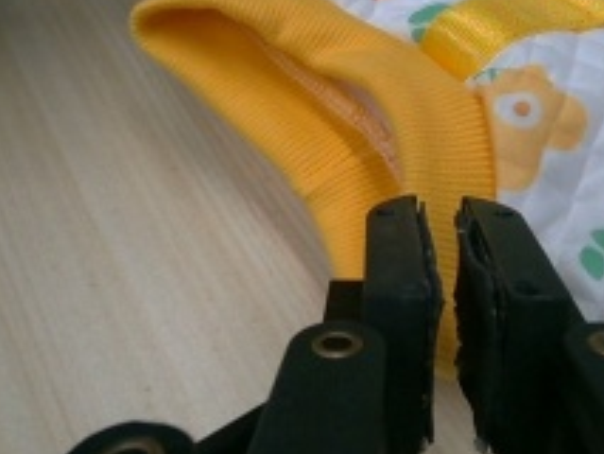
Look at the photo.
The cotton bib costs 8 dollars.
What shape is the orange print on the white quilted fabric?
It is shaped like a flower with rounded petals.

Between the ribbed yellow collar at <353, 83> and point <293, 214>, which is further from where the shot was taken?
Point <293, 214>.

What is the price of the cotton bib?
The cotton bib costs 8 dollars.

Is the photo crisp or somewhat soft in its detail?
Somewhat soft

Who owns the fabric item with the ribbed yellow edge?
Can't tell from the photo

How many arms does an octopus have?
An octopus has eight arms.

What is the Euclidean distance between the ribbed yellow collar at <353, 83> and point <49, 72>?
Roughly 12.8 centimetres.

